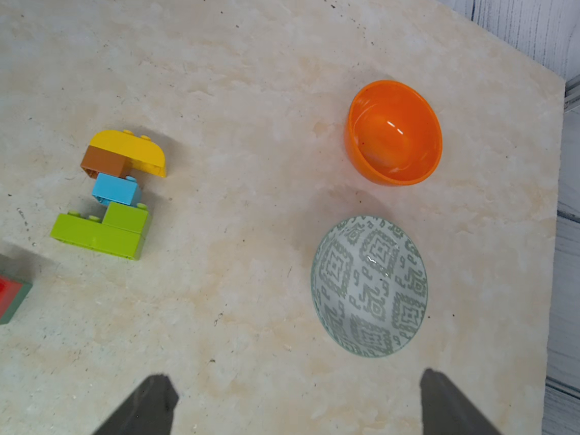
> What's the distance between the gripper's fingertips and the patterned bowl @ <367, 265>? I need it in centimeters.
26.7cm.
> distance left right from fingers to the curved yellow brick? I need it in centimeters.
15.9cm left.
> Along the gripper's forward direction, how far do the fingertips have left to the curved yellow brick? I need it in centimeters.
22.0cm.
> Give the along-axis distance from the fingertip plane to the orange bowl @ <394, 144>. I need it in centimeters.
30.6cm.
> In this picture, the orange bowl @ <394, 144> is left of the gripper or right?
Right.
